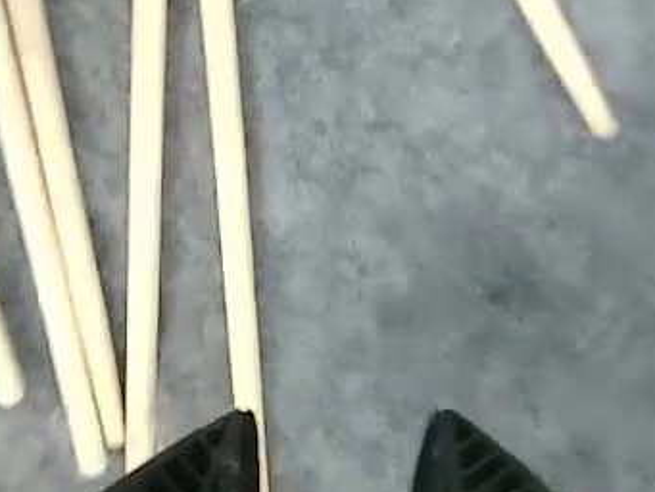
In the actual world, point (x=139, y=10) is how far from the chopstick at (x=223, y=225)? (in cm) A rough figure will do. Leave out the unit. 4
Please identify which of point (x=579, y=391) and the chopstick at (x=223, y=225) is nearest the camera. chopstick at (x=223, y=225)
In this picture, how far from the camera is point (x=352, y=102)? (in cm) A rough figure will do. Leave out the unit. 18
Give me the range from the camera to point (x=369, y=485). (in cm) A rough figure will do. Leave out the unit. 20
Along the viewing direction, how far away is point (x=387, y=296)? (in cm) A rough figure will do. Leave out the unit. 19
